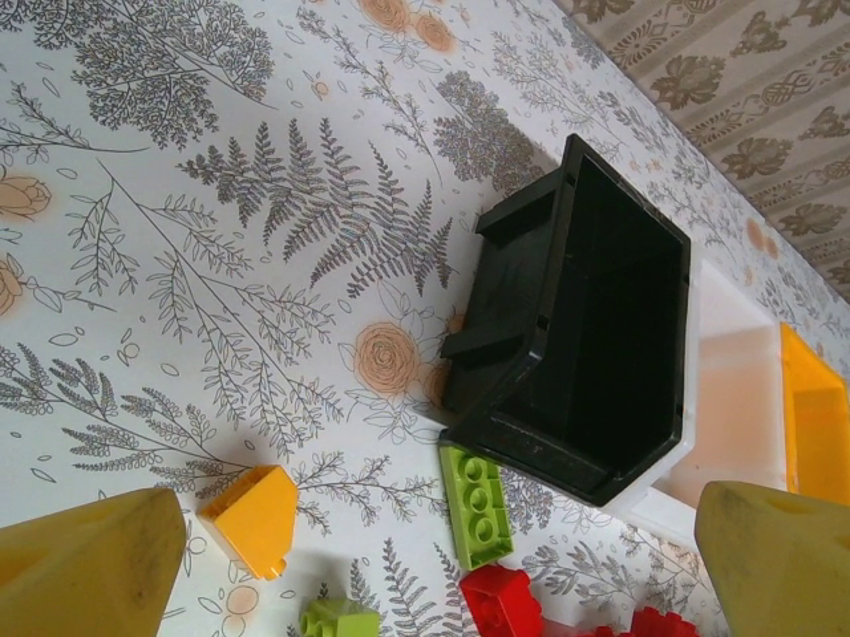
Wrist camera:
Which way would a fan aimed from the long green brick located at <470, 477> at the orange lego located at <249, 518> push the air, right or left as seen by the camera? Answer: left
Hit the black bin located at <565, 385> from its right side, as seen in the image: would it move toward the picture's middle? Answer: yes
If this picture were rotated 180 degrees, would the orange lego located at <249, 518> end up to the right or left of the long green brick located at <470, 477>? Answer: right
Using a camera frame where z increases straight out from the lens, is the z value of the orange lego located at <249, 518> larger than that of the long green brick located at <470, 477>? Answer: no
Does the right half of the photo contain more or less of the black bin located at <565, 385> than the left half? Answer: more
